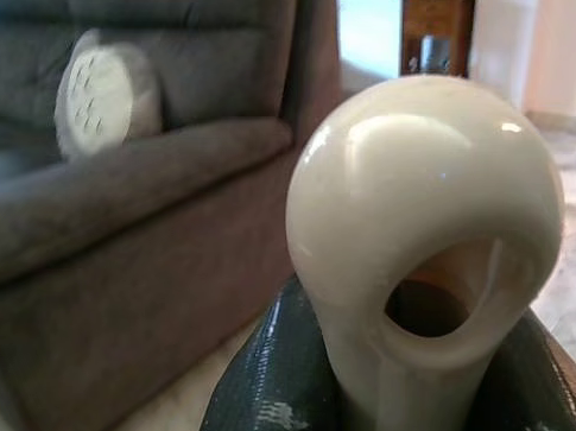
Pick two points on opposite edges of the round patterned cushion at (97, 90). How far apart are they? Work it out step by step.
Real span ≈ 23.5 cm
Endpoints: (56, 103), (157, 73)
Span in the image = √((157 − 56)² + (103 − 73)²) = 105 px
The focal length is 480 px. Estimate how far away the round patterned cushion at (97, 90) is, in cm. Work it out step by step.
Depth = focal length × real span ÷ span in the image = 480 × 23.5 ÷ 105 = 107.4 cm
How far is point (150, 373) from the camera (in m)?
0.914
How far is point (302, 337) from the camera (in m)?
0.064
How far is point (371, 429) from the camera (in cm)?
6.6
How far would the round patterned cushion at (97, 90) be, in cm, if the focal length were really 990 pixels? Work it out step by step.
Depth = focal length × real span ÷ span in the image = 990 × 23.5 ÷ 105 = 221.6 cm
